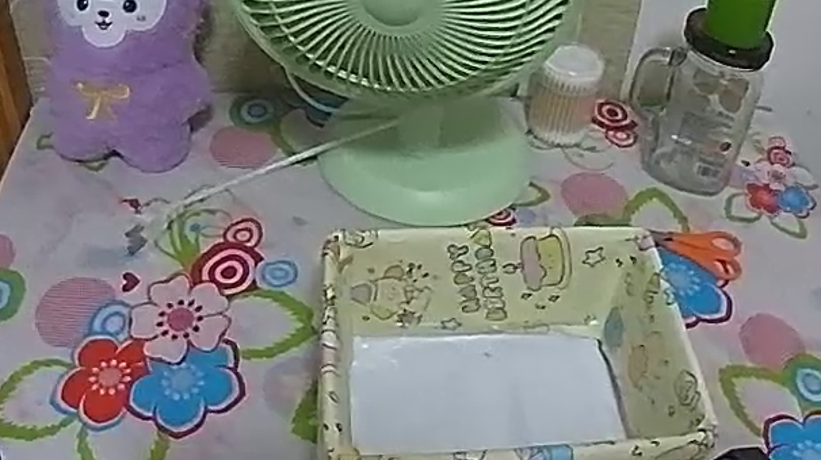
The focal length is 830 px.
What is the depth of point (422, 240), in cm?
47.8
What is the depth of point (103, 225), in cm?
61.7
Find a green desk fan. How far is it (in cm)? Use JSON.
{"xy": [405, 3], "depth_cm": 45.2}
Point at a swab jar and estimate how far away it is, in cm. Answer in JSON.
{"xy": [571, 94], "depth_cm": 66.3}
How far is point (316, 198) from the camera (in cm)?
64.4
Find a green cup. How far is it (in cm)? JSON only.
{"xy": [741, 4], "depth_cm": 54.3}
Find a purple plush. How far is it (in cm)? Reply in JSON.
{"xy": [121, 29], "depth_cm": 60.1}
